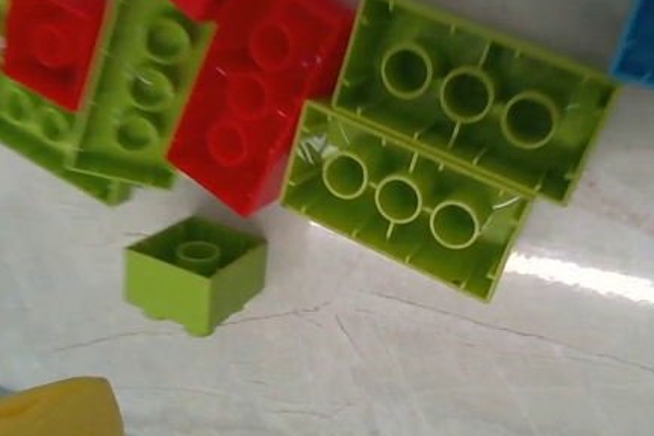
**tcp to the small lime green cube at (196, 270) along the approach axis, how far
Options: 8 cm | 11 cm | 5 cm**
8 cm

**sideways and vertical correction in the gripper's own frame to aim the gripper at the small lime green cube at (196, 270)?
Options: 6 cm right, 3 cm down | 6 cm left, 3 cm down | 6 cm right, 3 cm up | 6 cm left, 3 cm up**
6 cm left, 3 cm down

